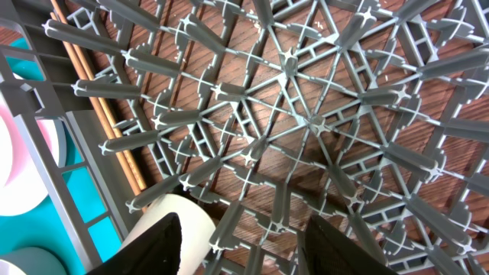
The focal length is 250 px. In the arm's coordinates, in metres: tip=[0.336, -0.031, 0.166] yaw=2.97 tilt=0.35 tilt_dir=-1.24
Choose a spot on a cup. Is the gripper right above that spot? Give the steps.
Cup: at (191, 221)
Where the gripper would land: (270, 151)
Error right in the picture ~ -0.065 m
Error up in the picture ~ -0.057 m
Picture right, in the arm's axes = (cos(yaw), sin(yaw)) = (cos(2.97), sin(2.97)) = (-0.985, 0.171)
Picture up, in the arm's axes = (-sin(yaw), cos(yaw)) = (-0.171, -0.985)
Move = error right * picture right + error up * picture up = -0.065 * (-0.985, 0.171) + (-0.057) * (-0.171, -0.985) = (0.074, 0.045) m
New position = tip + move = (0.336, -0.031) + (0.074, 0.045) = (0.410, 0.014) m
Length of the move = sqrt(0.074**2 + 0.045**2) = 0.087 m
Lined up (within 0.02 m)? 0.087 >= 0.02, so no
